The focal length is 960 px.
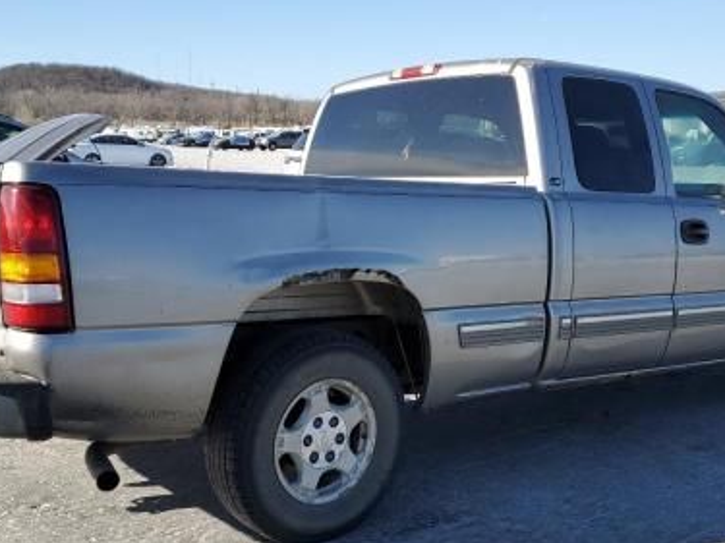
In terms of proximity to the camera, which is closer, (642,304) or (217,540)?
(217,540)

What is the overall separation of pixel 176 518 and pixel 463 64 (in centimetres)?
253

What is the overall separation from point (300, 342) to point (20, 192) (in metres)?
1.10

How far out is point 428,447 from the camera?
15.7 feet

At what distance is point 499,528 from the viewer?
3747 mm

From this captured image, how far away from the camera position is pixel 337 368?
11.6 feet

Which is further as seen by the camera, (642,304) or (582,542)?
(642,304)

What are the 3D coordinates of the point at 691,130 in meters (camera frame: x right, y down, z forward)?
(1.75, -0.75, 5.17)

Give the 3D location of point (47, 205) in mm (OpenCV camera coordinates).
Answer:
(-951, -197, 2907)

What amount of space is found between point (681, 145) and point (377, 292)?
6.98 feet

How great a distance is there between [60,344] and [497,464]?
2339mm

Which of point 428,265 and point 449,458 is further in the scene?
point 449,458

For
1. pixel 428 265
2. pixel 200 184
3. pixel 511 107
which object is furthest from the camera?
pixel 511 107

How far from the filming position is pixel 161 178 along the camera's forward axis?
10.1 ft

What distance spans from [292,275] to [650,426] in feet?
9.09

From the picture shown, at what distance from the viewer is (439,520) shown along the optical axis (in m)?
3.82

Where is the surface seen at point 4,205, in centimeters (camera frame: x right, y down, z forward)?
(-110, -20, 295)

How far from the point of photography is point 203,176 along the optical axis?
319 cm

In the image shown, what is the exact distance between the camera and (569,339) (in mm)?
4225

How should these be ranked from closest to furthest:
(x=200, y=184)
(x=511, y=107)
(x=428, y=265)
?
(x=200, y=184) → (x=428, y=265) → (x=511, y=107)

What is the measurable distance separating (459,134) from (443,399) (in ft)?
4.52

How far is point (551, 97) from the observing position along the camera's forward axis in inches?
173

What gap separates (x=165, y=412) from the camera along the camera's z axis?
3224mm
